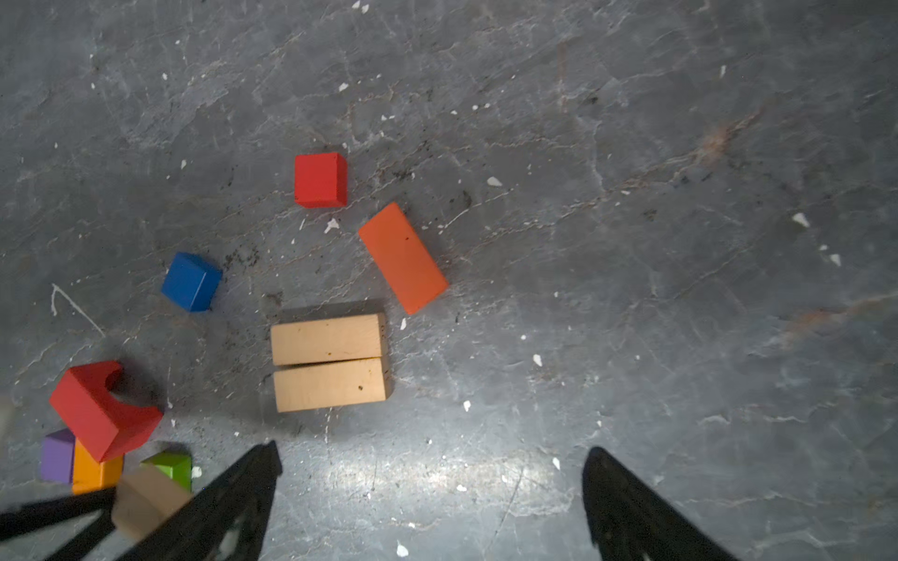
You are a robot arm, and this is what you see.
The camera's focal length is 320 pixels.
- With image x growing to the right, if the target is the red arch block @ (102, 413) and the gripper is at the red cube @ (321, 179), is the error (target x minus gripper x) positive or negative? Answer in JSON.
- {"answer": "negative"}
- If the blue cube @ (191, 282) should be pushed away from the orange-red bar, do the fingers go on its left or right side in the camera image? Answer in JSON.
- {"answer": "right"}
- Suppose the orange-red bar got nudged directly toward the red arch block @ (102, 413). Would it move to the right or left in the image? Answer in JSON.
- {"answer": "left"}
